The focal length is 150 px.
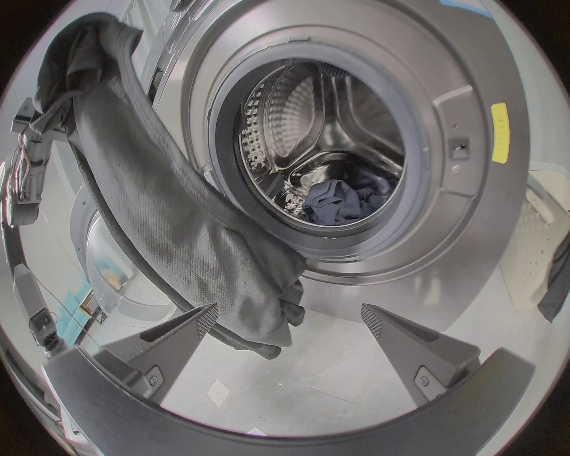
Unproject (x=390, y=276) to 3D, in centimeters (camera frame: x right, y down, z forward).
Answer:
(17.7, 8.1, 22.0)

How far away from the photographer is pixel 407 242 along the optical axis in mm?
174

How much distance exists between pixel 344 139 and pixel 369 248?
31.0 centimetres

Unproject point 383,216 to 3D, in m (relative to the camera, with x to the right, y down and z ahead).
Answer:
(0.159, -0.019, 0.222)

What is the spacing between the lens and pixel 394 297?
246 millimetres

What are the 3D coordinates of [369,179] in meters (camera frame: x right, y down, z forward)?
(0.275, -0.159, 0.450)

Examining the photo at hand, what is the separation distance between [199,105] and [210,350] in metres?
0.795

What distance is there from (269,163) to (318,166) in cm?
18.1

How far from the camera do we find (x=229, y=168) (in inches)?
10.95

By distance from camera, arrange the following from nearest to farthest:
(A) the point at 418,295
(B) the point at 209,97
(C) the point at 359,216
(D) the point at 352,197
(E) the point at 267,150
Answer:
1. (B) the point at 209,97
2. (A) the point at 418,295
3. (C) the point at 359,216
4. (D) the point at 352,197
5. (E) the point at 267,150

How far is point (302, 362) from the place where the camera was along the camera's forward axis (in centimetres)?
36.3

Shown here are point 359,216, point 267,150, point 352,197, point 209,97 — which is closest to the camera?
point 209,97

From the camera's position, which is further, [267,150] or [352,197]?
[267,150]

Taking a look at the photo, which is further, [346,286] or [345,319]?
[345,319]

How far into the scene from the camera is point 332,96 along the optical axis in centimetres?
30.6

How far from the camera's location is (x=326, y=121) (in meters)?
0.350

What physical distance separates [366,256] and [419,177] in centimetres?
14.2

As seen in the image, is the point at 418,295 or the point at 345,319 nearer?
the point at 418,295

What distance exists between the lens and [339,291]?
327 mm

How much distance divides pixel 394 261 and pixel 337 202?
0.593ft

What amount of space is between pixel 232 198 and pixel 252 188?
6.0 centimetres

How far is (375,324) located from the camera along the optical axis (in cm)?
7.8

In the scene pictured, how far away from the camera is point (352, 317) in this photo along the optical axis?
1.273ft
